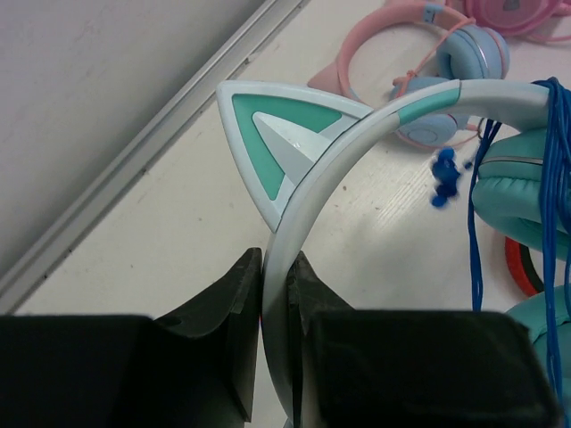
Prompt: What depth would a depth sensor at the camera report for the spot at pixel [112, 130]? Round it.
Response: 0.47 metres.

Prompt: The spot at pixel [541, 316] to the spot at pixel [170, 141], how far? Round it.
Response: 0.44 metres.

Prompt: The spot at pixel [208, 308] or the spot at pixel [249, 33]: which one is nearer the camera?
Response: The spot at pixel [208, 308].

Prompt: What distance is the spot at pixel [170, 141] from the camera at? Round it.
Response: 0.47 metres.

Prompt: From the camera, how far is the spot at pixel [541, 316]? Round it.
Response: 0.16 metres.

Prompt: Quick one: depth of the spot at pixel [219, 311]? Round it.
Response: 0.08 metres.

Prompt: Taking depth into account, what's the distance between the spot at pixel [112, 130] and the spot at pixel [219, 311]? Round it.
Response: 0.47 metres.

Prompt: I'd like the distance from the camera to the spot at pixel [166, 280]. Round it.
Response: 0.44 metres.

